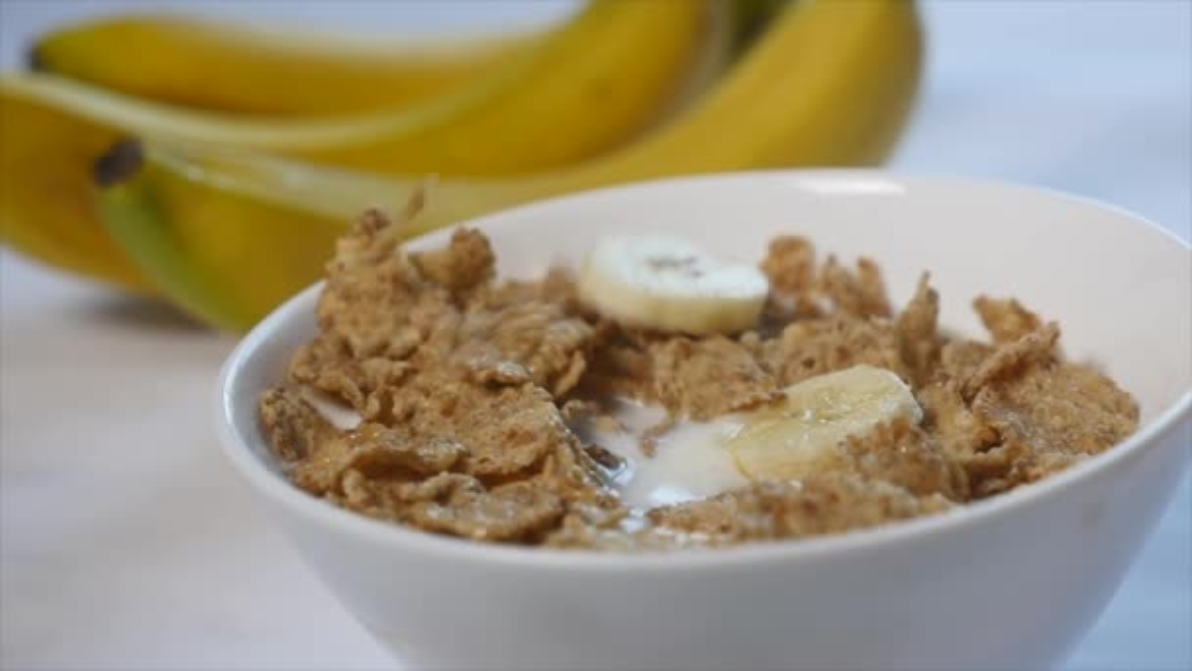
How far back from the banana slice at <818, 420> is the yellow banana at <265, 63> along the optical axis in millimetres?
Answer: 270 millimetres
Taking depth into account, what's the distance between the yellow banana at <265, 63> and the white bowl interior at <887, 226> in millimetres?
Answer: 251 millimetres
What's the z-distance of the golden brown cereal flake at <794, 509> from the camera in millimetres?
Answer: 314 millimetres
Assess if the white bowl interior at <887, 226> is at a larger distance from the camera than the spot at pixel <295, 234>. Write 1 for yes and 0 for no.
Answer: 0
